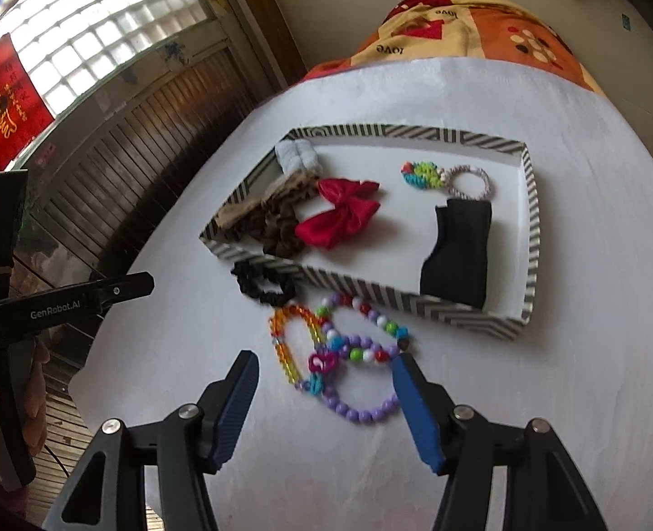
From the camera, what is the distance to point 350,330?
21.8 cm

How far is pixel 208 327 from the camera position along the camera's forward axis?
26.6 cm

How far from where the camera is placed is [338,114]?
0.427 metres

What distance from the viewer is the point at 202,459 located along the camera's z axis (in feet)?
0.185

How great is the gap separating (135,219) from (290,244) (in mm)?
429

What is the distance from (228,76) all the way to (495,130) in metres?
0.656

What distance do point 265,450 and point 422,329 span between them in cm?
15.7

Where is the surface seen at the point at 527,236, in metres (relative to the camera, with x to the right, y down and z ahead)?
(0.177, -0.029, 0.198)

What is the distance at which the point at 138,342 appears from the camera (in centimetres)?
28.9

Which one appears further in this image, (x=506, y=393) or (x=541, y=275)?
(x=541, y=275)

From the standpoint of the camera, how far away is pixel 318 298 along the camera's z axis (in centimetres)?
24.4

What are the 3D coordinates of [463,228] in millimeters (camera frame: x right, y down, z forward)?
(110, -32, 204)

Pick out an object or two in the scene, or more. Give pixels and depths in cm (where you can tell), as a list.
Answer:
- purple bead bracelet (363, 409)
- black headband (460, 254): 19.0 cm

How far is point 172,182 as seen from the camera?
0.542 meters

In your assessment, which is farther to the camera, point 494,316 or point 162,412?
point 162,412

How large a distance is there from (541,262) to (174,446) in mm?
279

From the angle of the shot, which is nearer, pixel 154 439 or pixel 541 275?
pixel 154 439

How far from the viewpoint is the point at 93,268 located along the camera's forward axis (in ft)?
1.325
